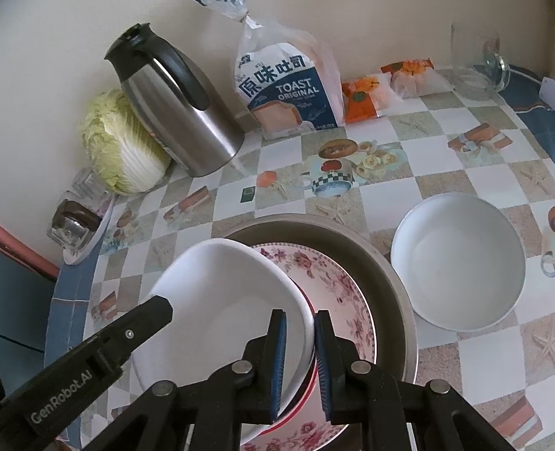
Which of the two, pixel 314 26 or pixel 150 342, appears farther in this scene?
pixel 314 26

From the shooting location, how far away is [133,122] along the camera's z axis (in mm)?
369

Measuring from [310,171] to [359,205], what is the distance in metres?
0.086

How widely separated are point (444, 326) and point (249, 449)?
168 millimetres

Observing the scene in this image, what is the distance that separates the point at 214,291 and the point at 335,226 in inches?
4.28

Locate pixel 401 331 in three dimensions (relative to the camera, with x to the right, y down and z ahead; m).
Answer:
(0.080, 0.068, 0.144)

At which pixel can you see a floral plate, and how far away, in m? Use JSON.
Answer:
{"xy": [337, 289], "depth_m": 0.194}

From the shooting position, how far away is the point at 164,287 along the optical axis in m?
0.146

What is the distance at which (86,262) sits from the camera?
0.480m

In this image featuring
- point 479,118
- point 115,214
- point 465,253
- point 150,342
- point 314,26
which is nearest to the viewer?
point 150,342

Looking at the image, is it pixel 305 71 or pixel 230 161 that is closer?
pixel 305 71

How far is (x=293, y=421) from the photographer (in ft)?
0.509

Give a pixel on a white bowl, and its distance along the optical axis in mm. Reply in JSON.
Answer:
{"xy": [223, 293], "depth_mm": 161}

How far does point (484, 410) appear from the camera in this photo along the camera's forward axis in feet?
0.392

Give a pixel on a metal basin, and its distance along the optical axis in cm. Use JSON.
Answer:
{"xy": [392, 302], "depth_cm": 15.7}

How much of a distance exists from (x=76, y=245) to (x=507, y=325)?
0.788m

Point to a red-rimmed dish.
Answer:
(310, 390)

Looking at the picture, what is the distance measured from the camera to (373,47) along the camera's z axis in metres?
0.360

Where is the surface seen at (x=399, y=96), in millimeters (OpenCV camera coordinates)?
(183, -204, 334)

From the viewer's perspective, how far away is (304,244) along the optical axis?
0.711 feet

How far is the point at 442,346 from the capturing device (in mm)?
170

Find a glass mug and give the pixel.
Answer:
(476, 61)
